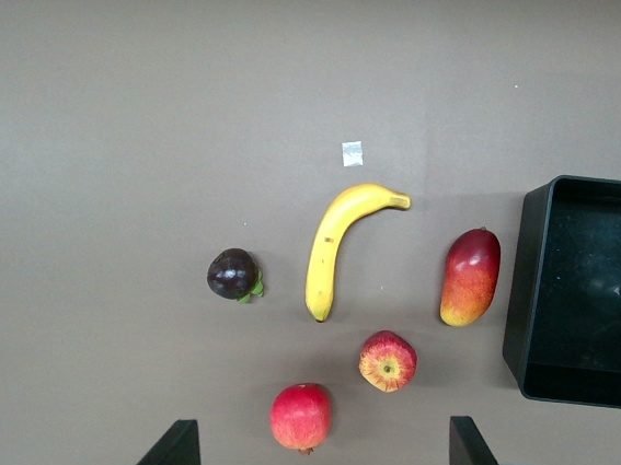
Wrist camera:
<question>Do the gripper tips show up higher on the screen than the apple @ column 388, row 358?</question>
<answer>no</answer>
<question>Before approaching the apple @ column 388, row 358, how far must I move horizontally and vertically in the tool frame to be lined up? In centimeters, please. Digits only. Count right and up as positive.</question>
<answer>(5.0, -7.2)</answer>
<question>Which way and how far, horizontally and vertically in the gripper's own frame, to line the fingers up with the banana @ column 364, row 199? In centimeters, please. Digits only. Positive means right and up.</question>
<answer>(2.2, 11.2)</answer>
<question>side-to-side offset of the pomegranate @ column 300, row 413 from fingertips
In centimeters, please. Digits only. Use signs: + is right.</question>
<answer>-5.4</answer>
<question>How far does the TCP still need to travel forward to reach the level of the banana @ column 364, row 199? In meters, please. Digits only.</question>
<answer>0.347</answer>
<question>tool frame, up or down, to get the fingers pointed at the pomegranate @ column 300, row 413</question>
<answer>down</answer>
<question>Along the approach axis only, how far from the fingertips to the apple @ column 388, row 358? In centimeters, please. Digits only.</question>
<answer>32.5</answer>
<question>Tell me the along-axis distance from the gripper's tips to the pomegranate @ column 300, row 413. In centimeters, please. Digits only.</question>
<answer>33.1</answer>
